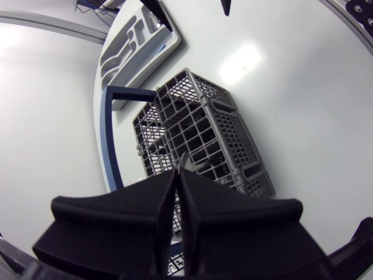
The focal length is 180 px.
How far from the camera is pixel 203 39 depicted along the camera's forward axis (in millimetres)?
351

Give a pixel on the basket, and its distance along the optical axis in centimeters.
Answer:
(199, 133), 20.8 centimeters

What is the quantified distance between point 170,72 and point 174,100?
20.9 centimetres

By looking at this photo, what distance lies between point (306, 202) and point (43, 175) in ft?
2.539

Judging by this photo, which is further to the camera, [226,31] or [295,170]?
[226,31]

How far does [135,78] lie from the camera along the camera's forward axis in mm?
435

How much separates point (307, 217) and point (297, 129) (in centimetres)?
14.5

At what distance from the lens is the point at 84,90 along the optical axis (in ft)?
2.671

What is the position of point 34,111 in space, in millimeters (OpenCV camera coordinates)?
(-664, -111, 553)

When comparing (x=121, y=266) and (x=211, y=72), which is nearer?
(x=121, y=266)

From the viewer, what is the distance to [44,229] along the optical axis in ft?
1.323

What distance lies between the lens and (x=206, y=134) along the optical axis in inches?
8.53

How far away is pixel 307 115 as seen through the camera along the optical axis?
22.3cm

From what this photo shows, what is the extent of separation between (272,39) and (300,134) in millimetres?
172

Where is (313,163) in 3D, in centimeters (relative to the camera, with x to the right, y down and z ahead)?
(19.4, 4.0, 21.7)

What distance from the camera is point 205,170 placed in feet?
0.678

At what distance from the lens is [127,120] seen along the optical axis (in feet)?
1.783

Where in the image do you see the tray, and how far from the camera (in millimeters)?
(136, 47), 444 millimeters

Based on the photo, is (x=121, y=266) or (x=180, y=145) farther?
(x=180, y=145)
